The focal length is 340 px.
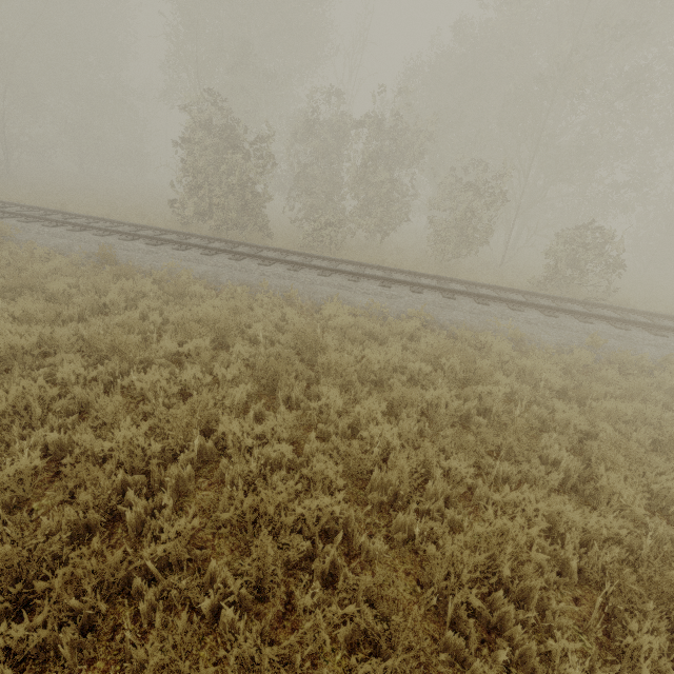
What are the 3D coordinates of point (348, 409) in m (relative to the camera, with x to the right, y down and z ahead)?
(0.17, 1.12, 5.23)

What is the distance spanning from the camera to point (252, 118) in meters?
22.0

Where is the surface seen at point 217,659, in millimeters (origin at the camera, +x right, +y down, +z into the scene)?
(-933, 2520, 2631)

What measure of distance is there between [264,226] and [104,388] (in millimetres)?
11918

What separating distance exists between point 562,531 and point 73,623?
4.65 m

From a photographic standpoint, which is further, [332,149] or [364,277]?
[332,149]

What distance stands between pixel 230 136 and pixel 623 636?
17860mm

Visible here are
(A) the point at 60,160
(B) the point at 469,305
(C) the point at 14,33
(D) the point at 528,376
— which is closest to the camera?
(D) the point at 528,376

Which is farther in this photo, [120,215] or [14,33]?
[14,33]

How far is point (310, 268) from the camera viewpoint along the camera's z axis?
36.4 ft

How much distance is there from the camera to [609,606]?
10.3ft

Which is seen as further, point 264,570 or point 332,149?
point 332,149

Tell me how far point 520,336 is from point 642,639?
272 inches

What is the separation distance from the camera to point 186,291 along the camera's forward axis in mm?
8703

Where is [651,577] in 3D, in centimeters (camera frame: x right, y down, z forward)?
(315, 241, 338)

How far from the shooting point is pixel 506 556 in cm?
321

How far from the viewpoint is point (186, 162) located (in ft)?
48.0

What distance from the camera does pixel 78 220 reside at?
13414 mm

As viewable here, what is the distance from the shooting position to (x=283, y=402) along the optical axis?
5520mm

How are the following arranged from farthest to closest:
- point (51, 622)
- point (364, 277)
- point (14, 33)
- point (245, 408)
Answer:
point (14, 33), point (364, 277), point (245, 408), point (51, 622)

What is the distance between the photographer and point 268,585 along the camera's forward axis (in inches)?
118

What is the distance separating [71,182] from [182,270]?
83.9 ft
